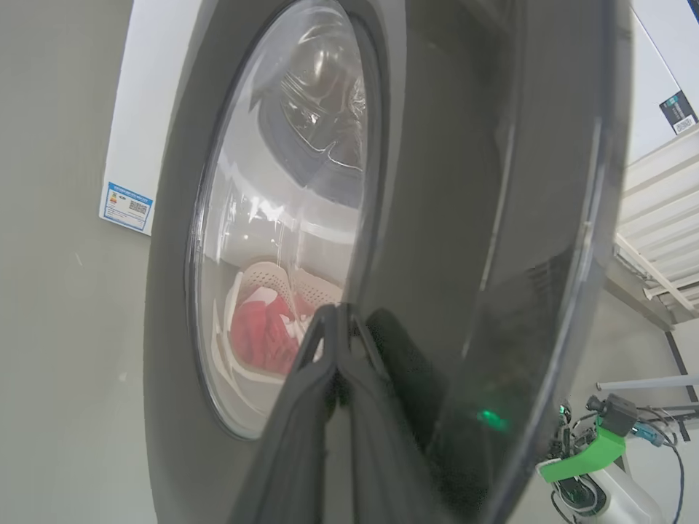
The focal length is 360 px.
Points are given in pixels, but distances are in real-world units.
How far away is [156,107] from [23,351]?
0.448m

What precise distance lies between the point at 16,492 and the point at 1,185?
1.679 ft

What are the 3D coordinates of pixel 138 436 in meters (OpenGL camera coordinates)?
(-0.346, -0.287, -0.572)

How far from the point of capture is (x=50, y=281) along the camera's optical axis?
0.590 meters

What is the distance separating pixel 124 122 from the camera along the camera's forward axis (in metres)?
0.421

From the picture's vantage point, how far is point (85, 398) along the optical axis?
0.553 metres

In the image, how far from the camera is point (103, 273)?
2.131 ft

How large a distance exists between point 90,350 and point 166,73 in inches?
18.88

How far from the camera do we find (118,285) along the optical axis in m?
0.656

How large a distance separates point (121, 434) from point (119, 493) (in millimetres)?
84

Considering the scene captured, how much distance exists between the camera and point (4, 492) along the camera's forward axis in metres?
0.449

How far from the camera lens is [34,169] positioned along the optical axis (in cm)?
64.5

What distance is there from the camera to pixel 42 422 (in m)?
0.508

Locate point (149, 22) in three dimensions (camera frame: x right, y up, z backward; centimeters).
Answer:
(-20.5, 24.6, -34.4)

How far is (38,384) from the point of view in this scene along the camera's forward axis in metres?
0.524

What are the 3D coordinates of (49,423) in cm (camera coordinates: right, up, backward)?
(-45.2, -24.5, -51.2)

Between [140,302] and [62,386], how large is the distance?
0.180m

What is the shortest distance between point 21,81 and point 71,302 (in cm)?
51.4
